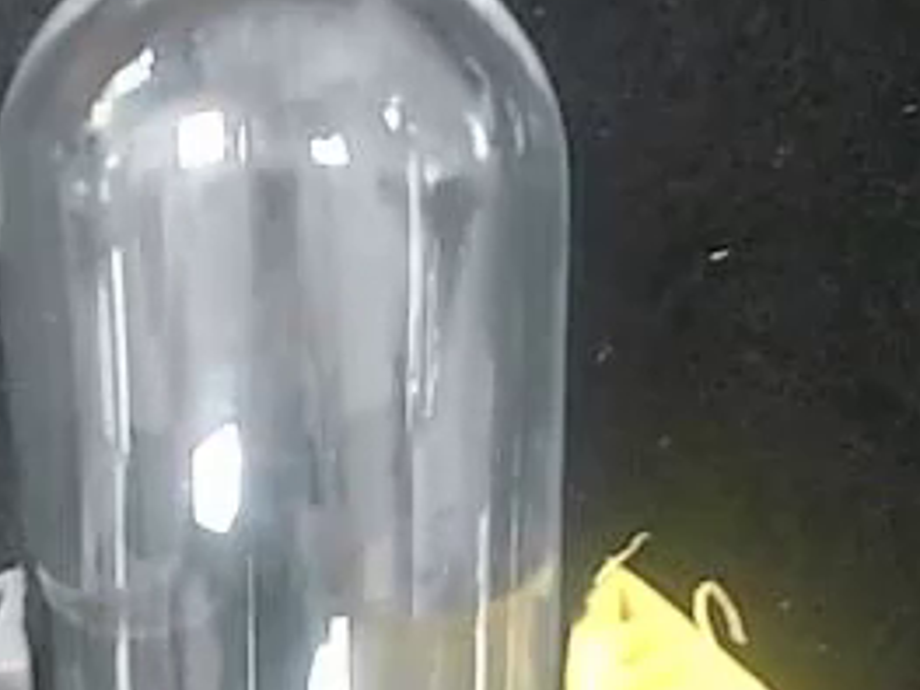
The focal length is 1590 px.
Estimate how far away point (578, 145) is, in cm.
14.4
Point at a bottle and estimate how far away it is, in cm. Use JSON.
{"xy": [285, 183], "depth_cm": 10.6}
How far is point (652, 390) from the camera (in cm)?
14.5
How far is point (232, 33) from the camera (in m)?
0.11
